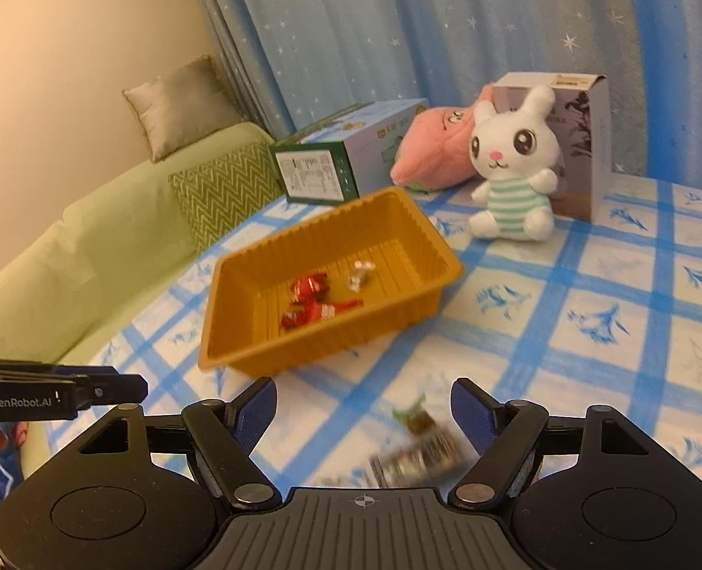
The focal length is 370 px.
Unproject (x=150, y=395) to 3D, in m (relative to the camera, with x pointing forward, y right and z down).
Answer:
(0.428, -0.263, 0.141)

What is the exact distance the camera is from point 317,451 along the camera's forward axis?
309 mm

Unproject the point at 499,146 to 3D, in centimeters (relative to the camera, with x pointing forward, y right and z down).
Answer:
(39.3, 17.1, -16.1)

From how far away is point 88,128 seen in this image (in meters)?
1.271

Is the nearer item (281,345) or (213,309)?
(281,345)

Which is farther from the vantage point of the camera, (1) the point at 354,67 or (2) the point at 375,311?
(1) the point at 354,67

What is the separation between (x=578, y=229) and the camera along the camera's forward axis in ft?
1.394

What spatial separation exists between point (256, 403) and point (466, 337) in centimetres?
28.6

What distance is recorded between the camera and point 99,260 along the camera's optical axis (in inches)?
49.10

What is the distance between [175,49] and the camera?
141.7 centimetres

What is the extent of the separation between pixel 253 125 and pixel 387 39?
0.917 meters

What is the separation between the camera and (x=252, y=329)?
0.468 metres

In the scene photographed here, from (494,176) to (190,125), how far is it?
1382 mm

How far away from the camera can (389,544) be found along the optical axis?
0.148 feet

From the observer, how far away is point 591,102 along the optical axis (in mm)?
338

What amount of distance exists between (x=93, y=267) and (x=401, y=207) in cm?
133.2

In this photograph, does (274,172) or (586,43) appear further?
(274,172)

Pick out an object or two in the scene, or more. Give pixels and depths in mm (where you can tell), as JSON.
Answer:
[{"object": "orange plastic tray", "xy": [244, 344]}, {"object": "dark packet", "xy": [417, 457], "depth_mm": 256}, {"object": "grey box", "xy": [576, 147], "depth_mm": 384}, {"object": "clear-wrapped candy", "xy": [360, 273]}]
